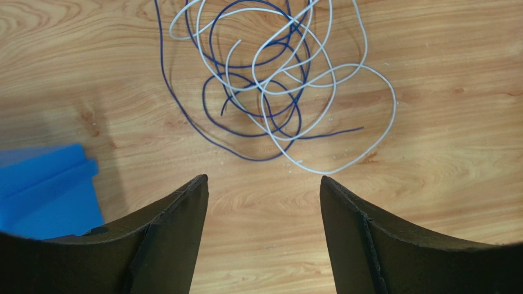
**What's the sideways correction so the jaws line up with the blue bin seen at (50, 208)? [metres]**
left 0.167 m

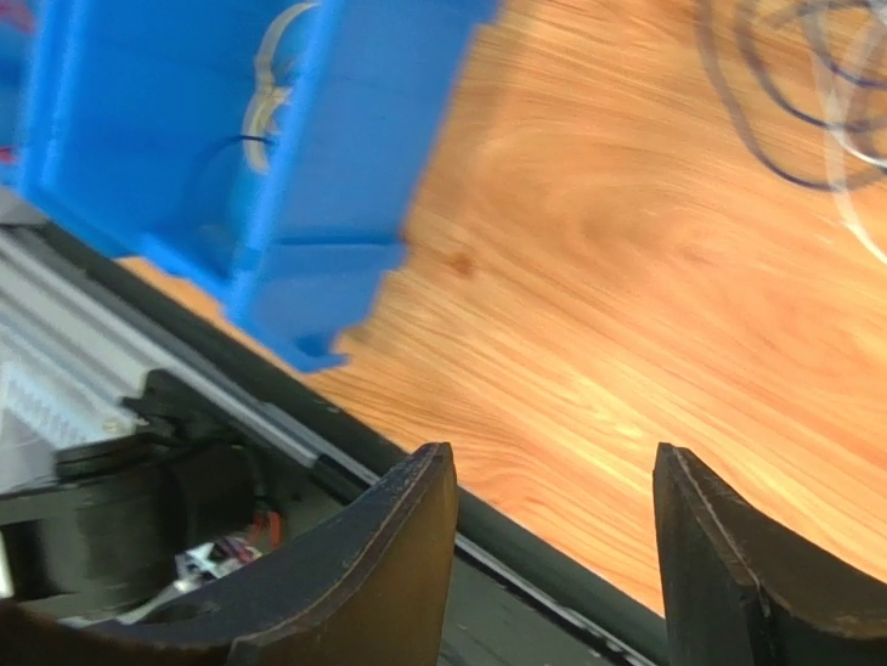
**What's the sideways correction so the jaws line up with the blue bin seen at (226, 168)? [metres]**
left 0.199 m

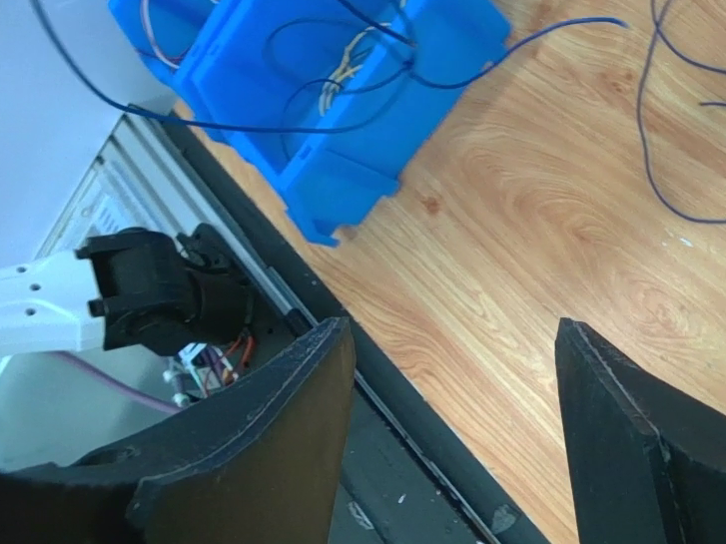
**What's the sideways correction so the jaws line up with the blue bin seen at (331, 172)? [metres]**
left 0.090 m

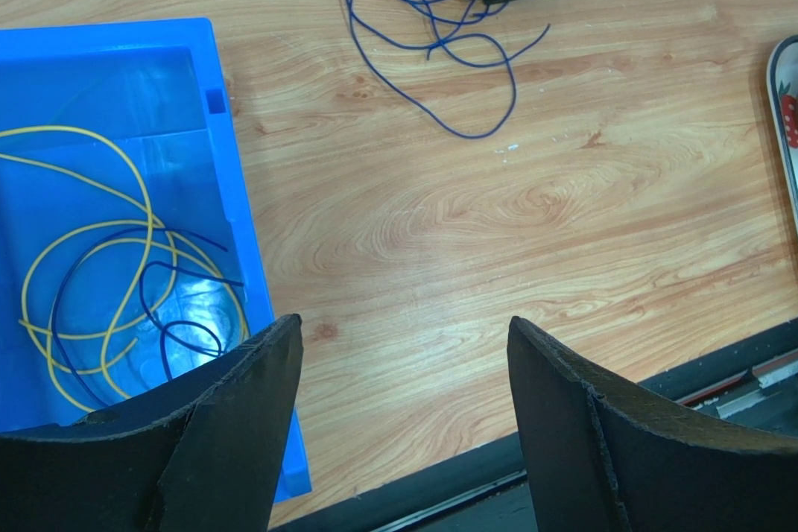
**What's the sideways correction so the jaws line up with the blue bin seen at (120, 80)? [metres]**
left 0.132 m

